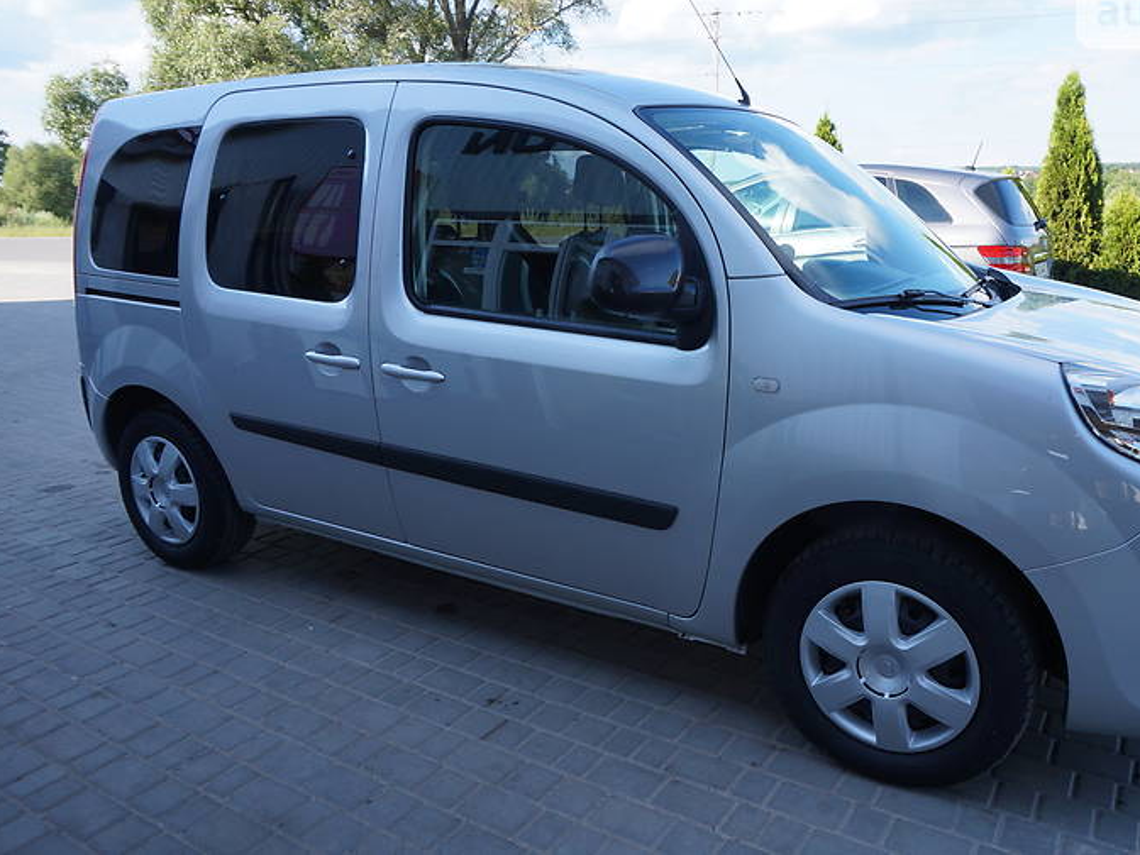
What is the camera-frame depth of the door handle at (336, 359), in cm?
270.0
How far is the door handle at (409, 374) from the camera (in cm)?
255.5
